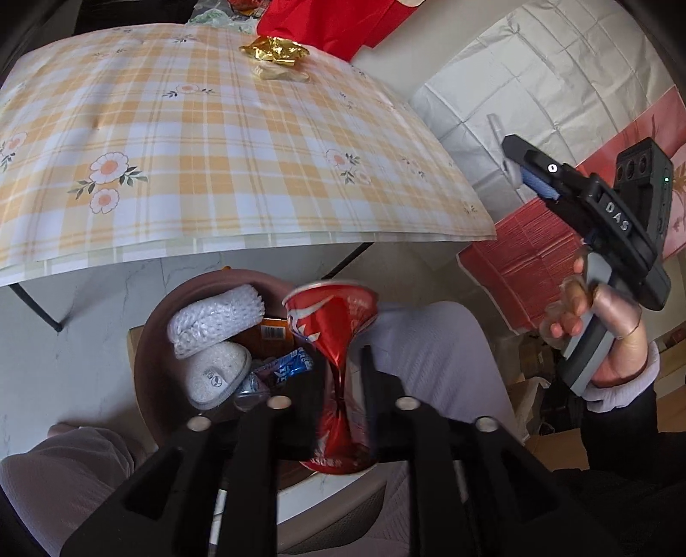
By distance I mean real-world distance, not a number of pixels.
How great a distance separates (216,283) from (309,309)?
8.10 inches

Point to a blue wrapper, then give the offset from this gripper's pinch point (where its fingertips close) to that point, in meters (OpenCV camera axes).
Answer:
[292,364], offset (-0.062, 0.067, 0.192)

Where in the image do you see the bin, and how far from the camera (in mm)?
(148, 343), 208 mm

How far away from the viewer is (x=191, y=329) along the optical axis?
0.248 metres

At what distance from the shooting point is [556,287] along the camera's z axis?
88.0 centimetres

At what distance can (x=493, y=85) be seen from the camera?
1.885 ft

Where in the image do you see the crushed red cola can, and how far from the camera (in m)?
[332, 326], 0.112 m

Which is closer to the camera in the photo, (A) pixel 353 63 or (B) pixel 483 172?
(A) pixel 353 63

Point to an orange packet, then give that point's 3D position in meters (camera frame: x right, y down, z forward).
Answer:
(275, 330), at (-0.097, 0.067, 0.376)

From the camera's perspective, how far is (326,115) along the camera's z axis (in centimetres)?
35.0

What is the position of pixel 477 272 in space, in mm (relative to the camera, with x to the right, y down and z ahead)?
(602, -55, 1058)

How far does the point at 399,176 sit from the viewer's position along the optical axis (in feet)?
1.277

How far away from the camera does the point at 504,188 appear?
78.3 cm

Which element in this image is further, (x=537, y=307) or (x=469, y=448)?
(x=537, y=307)

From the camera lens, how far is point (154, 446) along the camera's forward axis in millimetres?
399

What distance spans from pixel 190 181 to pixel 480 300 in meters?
1.260

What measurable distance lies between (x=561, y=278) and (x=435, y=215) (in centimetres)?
91.8

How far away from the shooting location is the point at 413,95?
0.745m

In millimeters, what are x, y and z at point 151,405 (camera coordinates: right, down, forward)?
(-185, 118, 187)

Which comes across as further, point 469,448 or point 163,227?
point 163,227

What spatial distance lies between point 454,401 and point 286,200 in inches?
12.19
